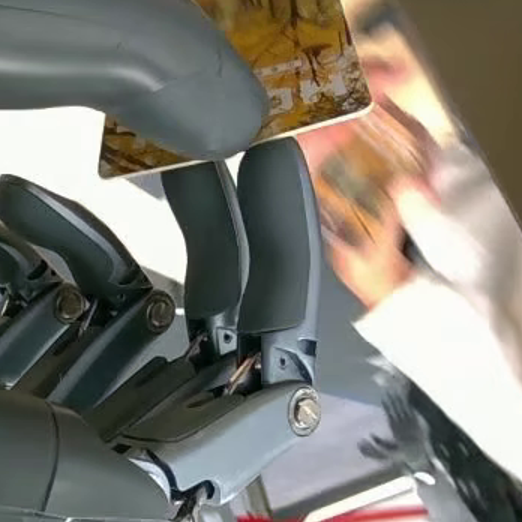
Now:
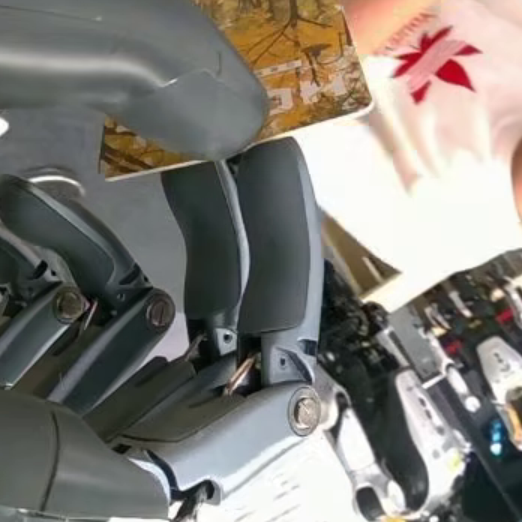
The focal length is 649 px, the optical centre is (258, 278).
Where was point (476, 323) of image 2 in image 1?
out of view
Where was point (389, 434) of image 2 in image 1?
out of view
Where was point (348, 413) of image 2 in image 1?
out of view
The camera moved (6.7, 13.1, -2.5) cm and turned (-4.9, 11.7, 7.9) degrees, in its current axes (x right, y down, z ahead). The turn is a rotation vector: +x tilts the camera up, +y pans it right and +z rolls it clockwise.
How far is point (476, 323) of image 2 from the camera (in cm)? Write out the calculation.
Same point in image 1: out of view, so can't triangulate
Depth ≈ 418.1 cm
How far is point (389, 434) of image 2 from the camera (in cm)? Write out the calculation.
Same point in image 1: out of view, so can't triangulate
Depth ≈ 189.9 cm
